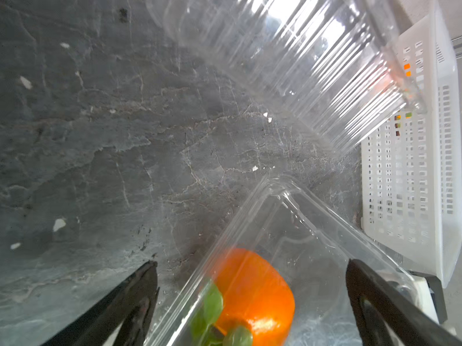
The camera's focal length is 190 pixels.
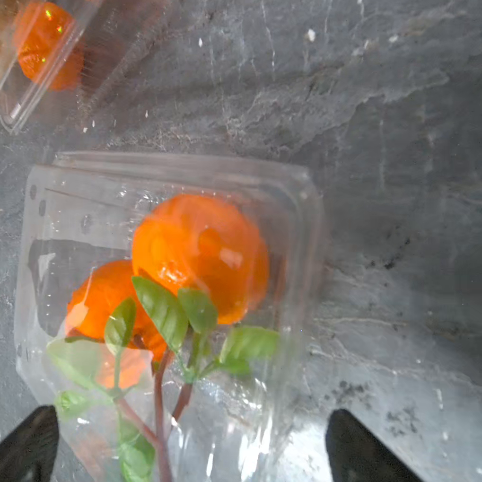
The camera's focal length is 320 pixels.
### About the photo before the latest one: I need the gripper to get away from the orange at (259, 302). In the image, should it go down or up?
up

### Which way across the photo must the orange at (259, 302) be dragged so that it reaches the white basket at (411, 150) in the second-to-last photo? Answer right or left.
right

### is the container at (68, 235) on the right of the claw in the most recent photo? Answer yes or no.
No.

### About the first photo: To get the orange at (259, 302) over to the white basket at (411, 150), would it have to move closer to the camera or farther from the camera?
farther

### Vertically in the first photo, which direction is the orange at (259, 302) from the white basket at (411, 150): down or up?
down

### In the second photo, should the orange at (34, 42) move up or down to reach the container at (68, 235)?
down

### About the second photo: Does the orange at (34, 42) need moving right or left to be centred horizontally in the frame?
right

